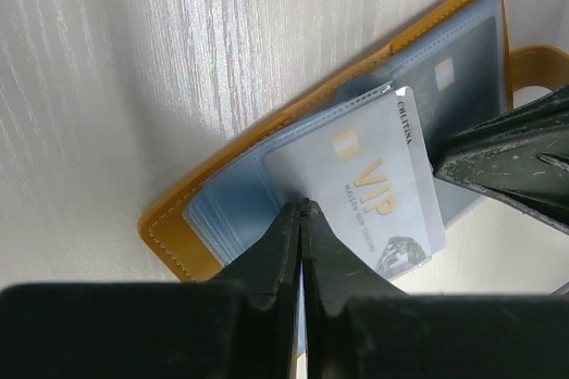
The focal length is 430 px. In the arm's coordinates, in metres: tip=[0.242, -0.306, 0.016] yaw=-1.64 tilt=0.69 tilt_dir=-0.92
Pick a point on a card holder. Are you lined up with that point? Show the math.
Card holder: at (544, 66)
Spot straight below the gripper: (291, 204)
Offset right in the picture ≈ 0.123 m
Offset up in the picture ≈ 0.037 m
Picture right, in the arm's axes = (cos(yaw), sin(yaw)) = (cos(-1.64), sin(-1.64)) = (-0.069, -0.998)
Picture up, in the arm's axes = (-sin(yaw), cos(yaw)) = (0.998, -0.069)
Move = offset right × picture right + offset up × picture up = 0.123 × (-0.069, -0.998) + 0.037 × (0.998, -0.069) = (0.028, -0.125) m
Goal = tip + move = (0.242, -0.306) + (0.028, -0.125) = (0.270, -0.431) m
Length of the move = √(0.028² + (-0.125)²) = 0.128 m
Lined up (within 0.02 m)? 0.128 ≥ 0.02, so no
